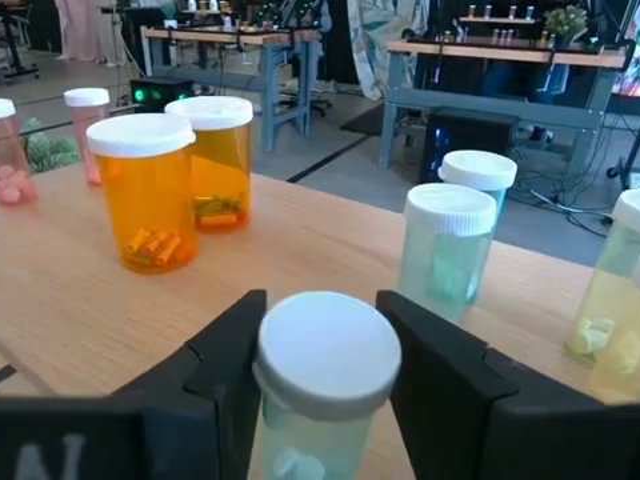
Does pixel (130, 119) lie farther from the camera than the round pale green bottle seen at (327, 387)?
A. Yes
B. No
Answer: A
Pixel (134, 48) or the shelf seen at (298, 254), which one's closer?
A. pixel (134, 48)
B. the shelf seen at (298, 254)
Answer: B
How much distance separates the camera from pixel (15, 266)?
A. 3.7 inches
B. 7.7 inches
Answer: B
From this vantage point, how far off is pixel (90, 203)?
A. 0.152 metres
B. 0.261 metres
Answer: B
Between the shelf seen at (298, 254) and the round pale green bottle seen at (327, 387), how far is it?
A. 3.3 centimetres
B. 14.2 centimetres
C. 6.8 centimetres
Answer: B
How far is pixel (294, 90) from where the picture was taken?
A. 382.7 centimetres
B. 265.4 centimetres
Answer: A
